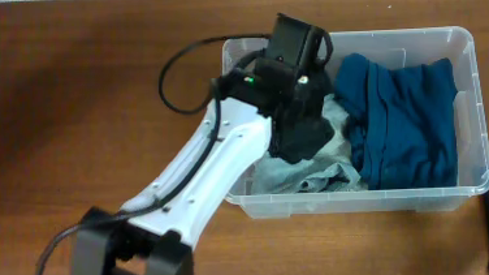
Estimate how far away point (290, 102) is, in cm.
61.7
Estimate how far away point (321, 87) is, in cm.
78.0
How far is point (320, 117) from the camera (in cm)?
78.7
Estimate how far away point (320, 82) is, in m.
0.779
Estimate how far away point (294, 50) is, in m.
0.650
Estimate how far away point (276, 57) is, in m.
0.655
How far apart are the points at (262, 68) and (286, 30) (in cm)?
5.0
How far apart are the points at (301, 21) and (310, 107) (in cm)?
16.1
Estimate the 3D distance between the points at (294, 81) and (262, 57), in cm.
4.5
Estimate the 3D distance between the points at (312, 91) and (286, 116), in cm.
17.2
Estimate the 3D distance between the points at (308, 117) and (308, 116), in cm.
0.2
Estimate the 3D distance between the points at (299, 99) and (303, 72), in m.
0.049
